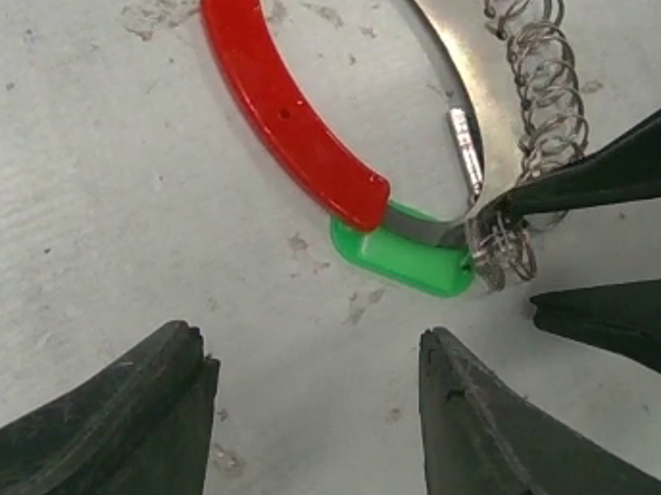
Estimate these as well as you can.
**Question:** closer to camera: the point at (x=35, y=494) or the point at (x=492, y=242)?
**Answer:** point at (x=35, y=494)

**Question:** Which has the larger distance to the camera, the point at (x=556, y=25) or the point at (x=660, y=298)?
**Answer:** point at (x=556, y=25)

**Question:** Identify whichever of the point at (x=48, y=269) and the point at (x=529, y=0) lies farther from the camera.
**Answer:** point at (x=529, y=0)

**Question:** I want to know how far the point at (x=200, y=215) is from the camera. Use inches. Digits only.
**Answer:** 9.0

